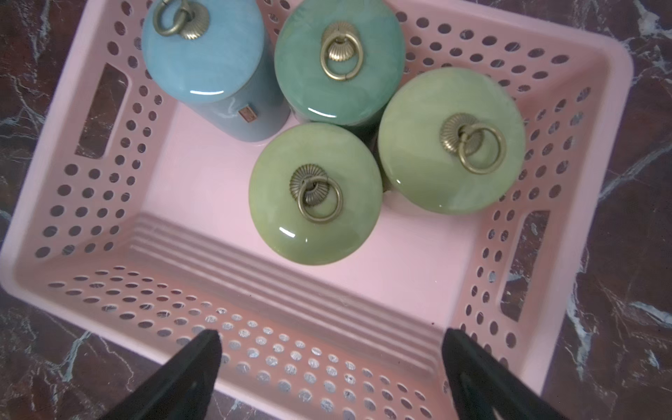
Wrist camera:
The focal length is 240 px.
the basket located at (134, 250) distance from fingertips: 0.242 metres
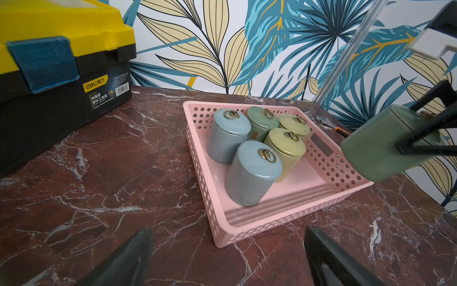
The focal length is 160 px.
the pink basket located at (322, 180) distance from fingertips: 0.395 metres
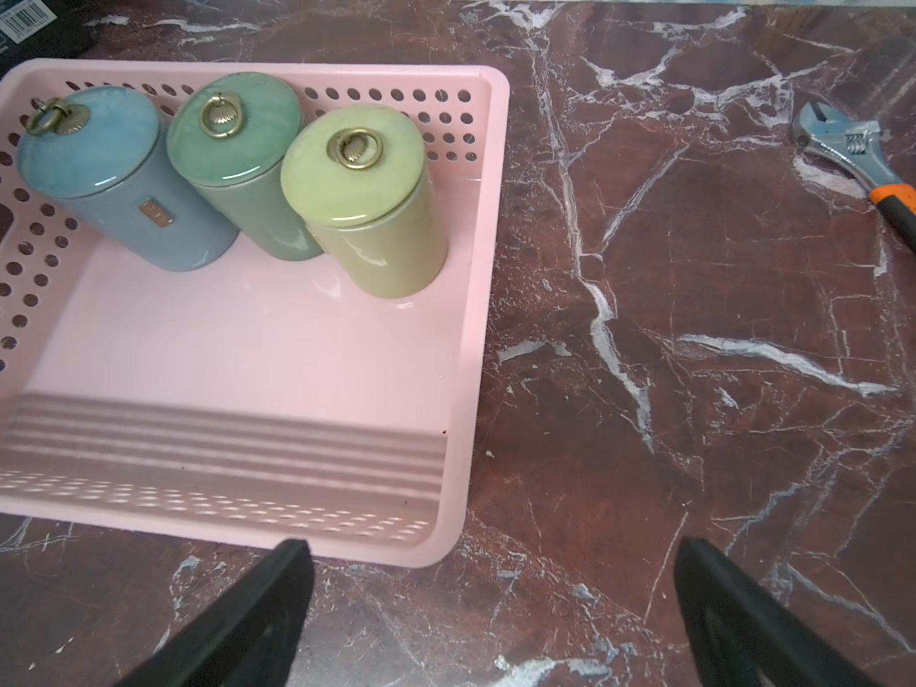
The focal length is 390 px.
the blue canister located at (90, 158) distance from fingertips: 0.297 metres
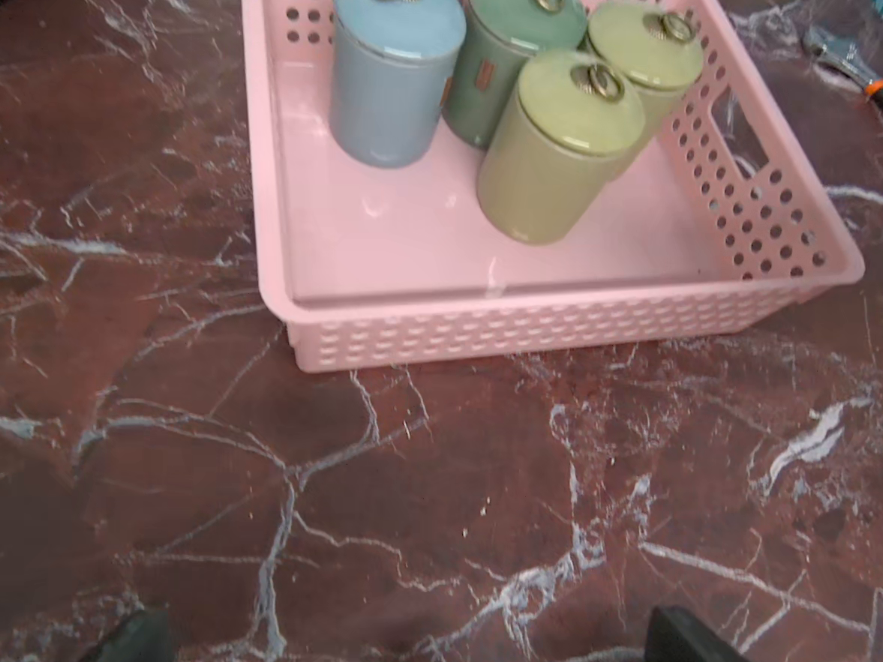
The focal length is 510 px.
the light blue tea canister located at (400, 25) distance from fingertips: 0.289 metres
